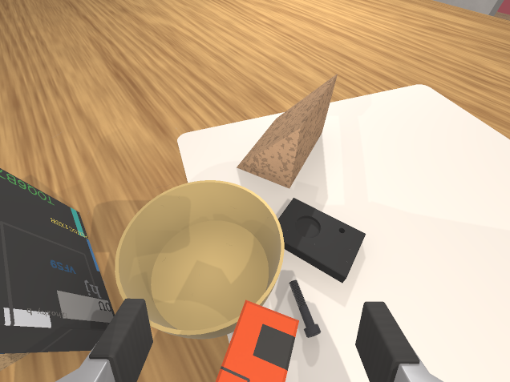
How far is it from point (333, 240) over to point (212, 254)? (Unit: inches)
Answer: 3.5 in
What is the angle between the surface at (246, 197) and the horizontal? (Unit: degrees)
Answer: 86 deg
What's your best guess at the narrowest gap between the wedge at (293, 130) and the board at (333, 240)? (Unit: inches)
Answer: 0.7 in
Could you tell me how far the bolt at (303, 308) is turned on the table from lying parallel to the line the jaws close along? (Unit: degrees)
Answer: 73 deg
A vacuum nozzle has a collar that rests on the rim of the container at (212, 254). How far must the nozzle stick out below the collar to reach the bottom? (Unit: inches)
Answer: 1.6 in
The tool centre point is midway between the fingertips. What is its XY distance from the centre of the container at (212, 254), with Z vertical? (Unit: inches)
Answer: 2.1 in
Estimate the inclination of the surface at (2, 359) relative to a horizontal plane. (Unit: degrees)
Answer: 90 deg
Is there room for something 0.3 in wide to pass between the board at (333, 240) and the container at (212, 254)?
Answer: no
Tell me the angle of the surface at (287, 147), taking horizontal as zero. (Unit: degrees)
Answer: 90 deg
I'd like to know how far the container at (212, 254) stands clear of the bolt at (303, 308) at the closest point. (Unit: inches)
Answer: 0.5 in
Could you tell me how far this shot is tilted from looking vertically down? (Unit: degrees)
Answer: 39 deg
